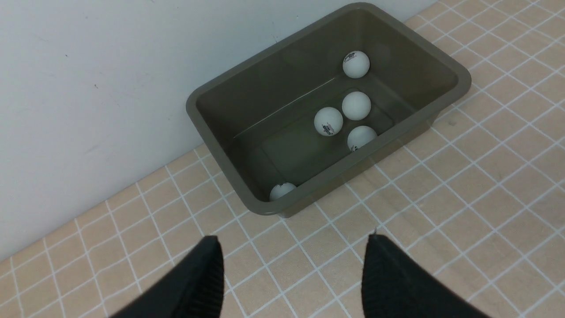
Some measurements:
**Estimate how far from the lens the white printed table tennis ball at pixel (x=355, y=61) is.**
Close to 58.9 centimeters.

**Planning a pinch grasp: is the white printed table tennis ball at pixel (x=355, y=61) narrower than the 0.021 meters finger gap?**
No.

